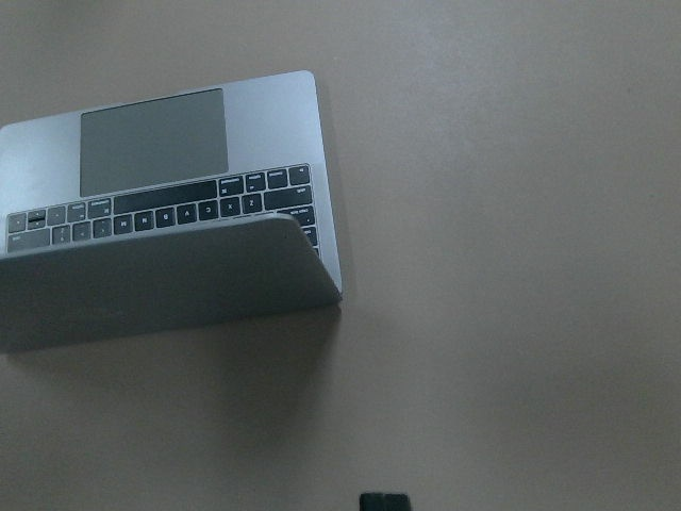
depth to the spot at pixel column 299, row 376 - 389 millimeters
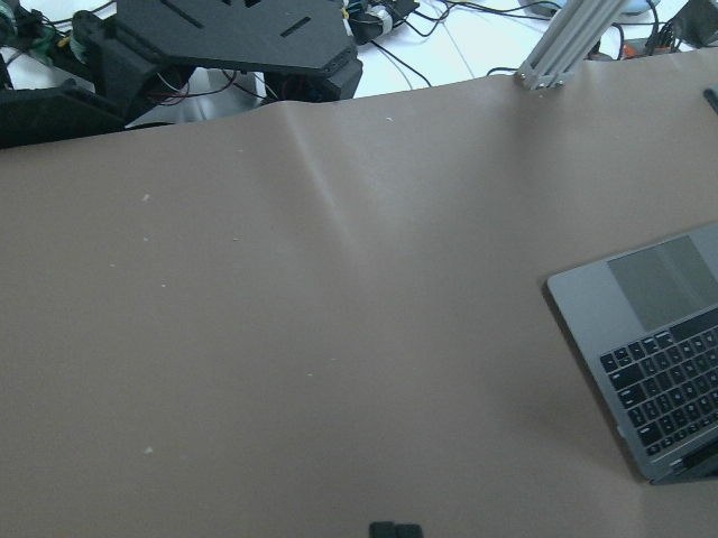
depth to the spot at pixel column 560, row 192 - 608 millimeters
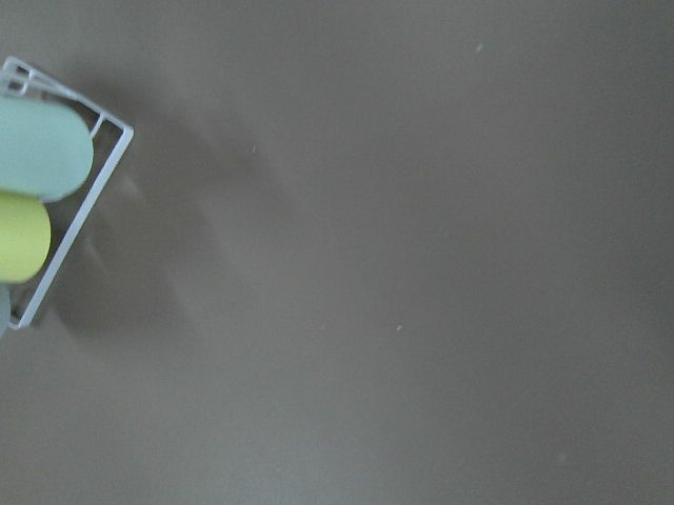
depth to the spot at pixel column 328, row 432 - 454 millimeters
